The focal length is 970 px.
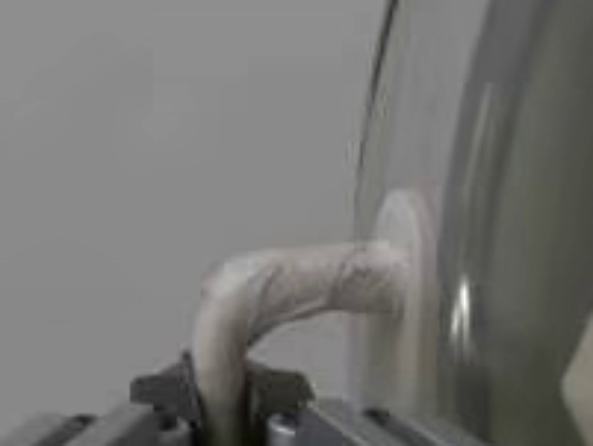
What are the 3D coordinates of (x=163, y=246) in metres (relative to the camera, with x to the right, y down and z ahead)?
(-0.073, 0.013, 0.527)

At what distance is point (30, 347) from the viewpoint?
522mm

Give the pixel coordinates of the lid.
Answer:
[538,57]

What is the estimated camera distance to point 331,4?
20.62 inches

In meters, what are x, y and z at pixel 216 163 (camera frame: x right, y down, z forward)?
(-0.044, -0.032, 0.525)

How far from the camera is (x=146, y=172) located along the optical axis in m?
0.519

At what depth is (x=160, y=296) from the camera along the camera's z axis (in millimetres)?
531

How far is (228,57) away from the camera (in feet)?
1.699

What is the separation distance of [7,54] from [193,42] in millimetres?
99

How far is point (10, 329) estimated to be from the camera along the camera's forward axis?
0.518 m

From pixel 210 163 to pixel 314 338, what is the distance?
0.374 ft

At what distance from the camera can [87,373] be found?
530 millimetres

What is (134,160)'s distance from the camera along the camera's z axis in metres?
0.517
